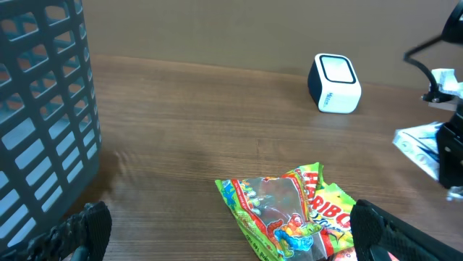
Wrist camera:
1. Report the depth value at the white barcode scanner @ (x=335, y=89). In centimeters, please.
48.1 centimeters
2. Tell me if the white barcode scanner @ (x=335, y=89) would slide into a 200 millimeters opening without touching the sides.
yes
